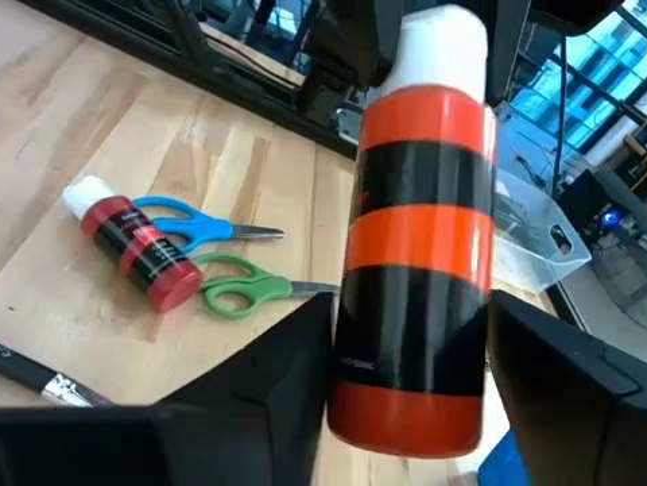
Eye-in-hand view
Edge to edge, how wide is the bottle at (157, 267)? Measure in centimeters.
3 cm
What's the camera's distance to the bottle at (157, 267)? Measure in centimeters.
26 cm
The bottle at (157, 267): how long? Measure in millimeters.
101 mm
